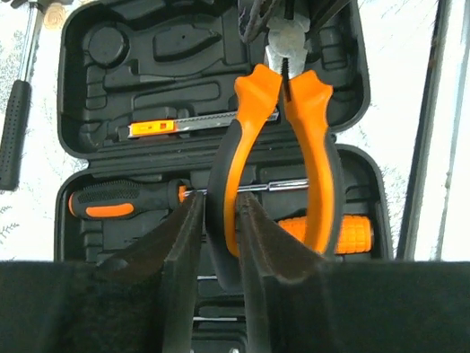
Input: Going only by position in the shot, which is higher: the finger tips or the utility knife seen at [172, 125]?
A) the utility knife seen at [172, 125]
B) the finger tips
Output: A
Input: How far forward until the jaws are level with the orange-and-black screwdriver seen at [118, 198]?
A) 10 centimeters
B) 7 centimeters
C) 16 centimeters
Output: B
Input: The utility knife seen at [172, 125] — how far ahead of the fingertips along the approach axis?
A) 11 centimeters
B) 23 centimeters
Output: A
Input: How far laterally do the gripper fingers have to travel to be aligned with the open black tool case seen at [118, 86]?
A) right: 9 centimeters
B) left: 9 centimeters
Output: B
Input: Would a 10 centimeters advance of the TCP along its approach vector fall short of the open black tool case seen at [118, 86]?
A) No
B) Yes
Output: B
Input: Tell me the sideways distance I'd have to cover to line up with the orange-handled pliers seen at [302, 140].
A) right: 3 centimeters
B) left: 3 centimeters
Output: A
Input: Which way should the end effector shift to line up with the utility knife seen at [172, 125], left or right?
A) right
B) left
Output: B
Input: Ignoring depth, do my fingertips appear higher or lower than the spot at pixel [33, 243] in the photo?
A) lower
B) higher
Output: B
